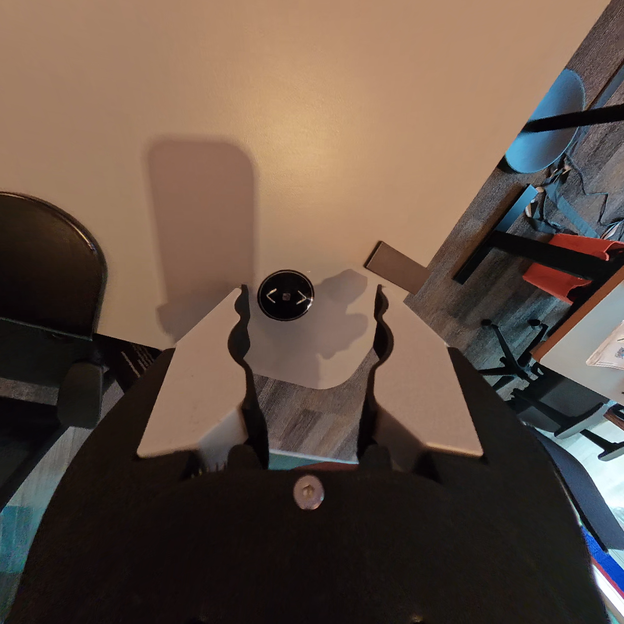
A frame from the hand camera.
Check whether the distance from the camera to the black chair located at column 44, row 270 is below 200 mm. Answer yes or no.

yes

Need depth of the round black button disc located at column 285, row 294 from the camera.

Close to 161 mm.

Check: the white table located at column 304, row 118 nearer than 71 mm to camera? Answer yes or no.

no

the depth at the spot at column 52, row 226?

Roughly 119 mm.

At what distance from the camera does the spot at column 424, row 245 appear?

Roughly 164 mm.

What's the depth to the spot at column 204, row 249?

I'd estimate 141 mm.

